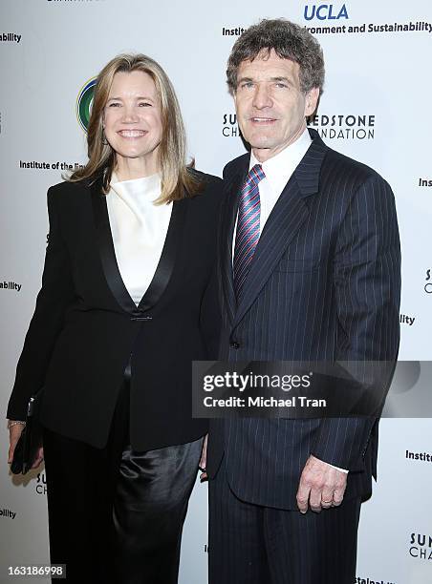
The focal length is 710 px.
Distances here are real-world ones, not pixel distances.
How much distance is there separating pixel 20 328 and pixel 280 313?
1509mm

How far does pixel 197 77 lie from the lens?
256 cm

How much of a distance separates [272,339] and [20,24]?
1.77 meters

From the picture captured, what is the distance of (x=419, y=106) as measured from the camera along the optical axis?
2252 mm

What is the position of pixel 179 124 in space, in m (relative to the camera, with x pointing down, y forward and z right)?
(-0.51, 2.16, -0.11)

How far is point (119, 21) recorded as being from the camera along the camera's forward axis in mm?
2648

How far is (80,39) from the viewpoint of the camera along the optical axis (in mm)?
2725

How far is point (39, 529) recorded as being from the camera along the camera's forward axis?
10.1 ft

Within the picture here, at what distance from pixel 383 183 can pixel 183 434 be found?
93cm

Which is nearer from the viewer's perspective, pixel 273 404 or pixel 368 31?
pixel 273 404

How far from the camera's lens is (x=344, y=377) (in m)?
1.81

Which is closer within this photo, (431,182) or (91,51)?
(431,182)

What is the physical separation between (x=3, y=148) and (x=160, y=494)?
1591 mm

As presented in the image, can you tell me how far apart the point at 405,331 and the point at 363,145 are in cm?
64

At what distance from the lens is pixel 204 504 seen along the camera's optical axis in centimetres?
282

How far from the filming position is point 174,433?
211cm

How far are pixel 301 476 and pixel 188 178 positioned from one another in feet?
3.08

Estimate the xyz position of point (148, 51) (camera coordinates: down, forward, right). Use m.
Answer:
(-0.88, 2.61, -0.25)

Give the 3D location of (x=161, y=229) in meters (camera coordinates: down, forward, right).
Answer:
(-0.18, 2.10, -0.16)

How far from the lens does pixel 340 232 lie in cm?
179

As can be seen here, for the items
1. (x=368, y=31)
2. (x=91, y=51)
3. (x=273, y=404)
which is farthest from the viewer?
(x=91, y=51)

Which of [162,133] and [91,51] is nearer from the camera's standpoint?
[162,133]

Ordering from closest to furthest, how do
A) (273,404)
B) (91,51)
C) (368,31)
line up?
(273,404)
(368,31)
(91,51)
